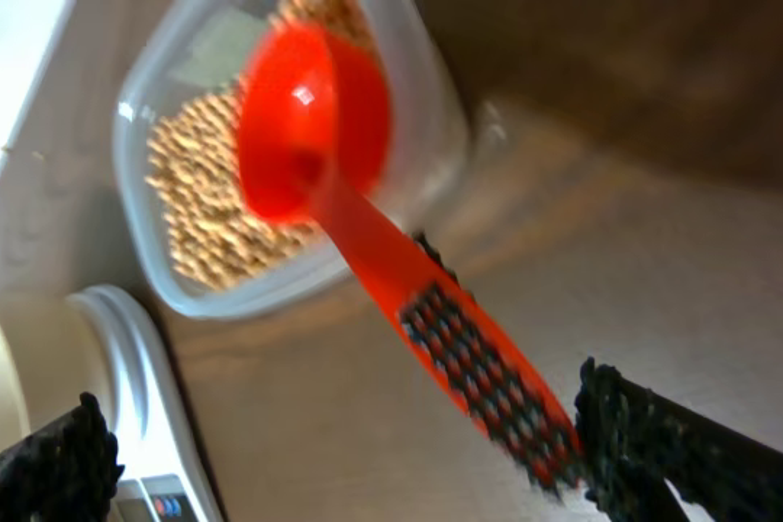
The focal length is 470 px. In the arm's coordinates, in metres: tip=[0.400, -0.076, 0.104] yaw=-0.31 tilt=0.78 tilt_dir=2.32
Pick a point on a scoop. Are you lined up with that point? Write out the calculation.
Scoop: at (313, 123)
Spot straight below the gripper: (523, 332)
Offset right in the picture ≈ -0.058 m
Offset up in the picture ≈ 0.078 m
Picture right, in the arm's axes = (cos(yaw), sin(yaw)) = (cos(-0.31), sin(-0.31)) = (0.952, -0.305)
Picture up, in the arm's axes = (-sin(yaw), cos(yaw)) = (0.305, 0.952)
Move = offset right × picture right + offset up × picture up = -0.058 × (0.952, -0.305) + 0.078 × (0.305, 0.952) = (-0.031, 0.092) m
Target = tip + move = (0.400, -0.076) + (-0.031, 0.092) = (0.369, 0.016) m
Length of the move = √((-0.031)² + 0.092²) = 0.097 m
Lined up (within 0.02 m)? 0.097 ≥ 0.02, so no
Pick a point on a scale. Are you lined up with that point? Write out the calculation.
Scale: at (163, 490)
Spot straight below the gripper: (523, 332)
Offset right in the picture ≈ -0.260 m
Offset up in the picture ≈ -0.162 m
Picture right, in the arm's axes = (cos(yaw), sin(yaw)) = (cos(-0.31), sin(-0.31)) = (0.952, -0.305)
Picture up, in the arm's axes = (-sin(yaw), cos(yaw)) = (0.305, 0.952)
Move = offset right × picture right + offset up × picture up = -0.260 × (0.952, -0.305) + (-0.162) × (0.305, 0.952) = (-0.297, -0.075) m
Target = tip + move = (0.400, -0.076) + (-0.297, -0.075) = (0.103, -0.151) m
Length of the move = √((-0.297)² + (-0.075)²) = 0.306 m
Lined up (within 0.02 m)? 0.306 ≥ 0.02, so no
